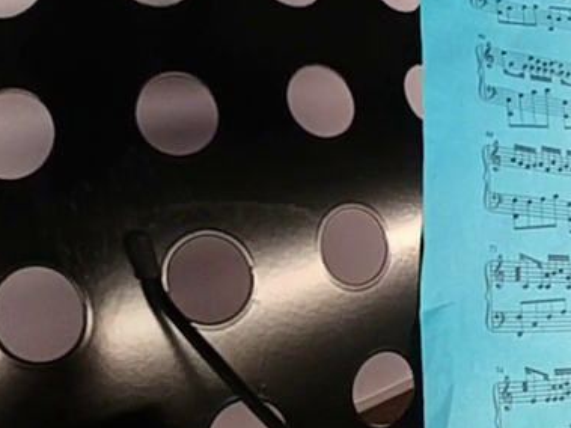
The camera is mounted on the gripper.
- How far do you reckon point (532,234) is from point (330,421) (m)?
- Around 0.092 m.
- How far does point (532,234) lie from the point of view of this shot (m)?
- Around 0.160 m.
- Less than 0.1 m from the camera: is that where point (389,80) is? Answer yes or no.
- No.
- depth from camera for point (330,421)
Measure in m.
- Around 0.131 m.
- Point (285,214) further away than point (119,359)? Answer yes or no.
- Yes.
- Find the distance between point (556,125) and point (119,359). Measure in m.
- Around 0.162 m.
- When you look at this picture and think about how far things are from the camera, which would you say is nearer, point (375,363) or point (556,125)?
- Point (375,363).
